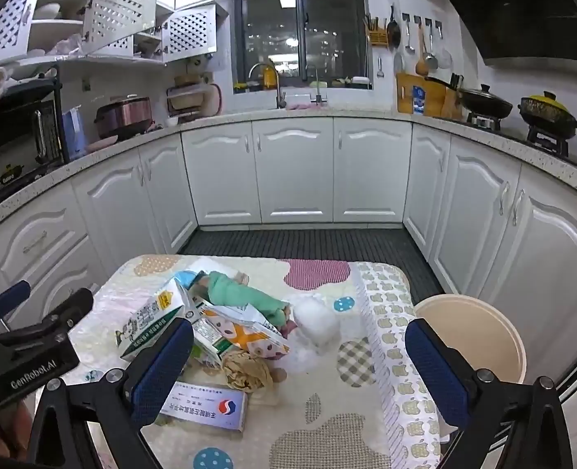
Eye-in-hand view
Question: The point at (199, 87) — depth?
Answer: roughly 158.7 centimeters

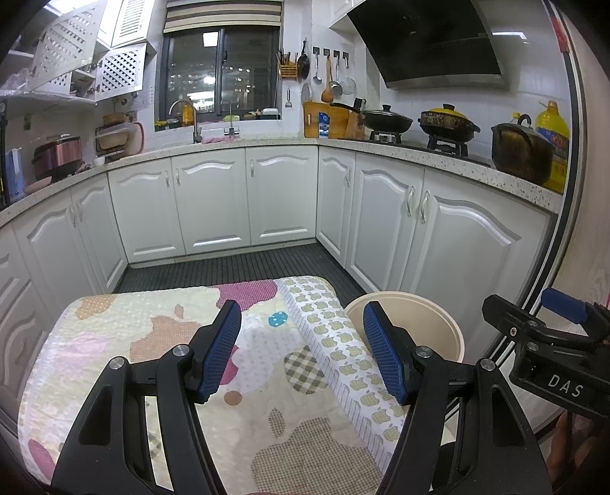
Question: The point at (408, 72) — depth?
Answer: roughly 100.8 centimeters

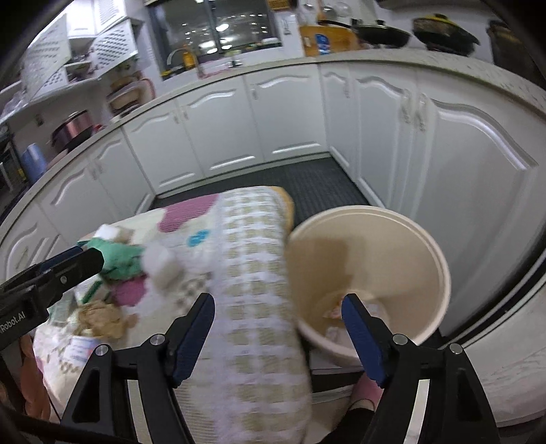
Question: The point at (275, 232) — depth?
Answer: roughly 26.6 centimeters

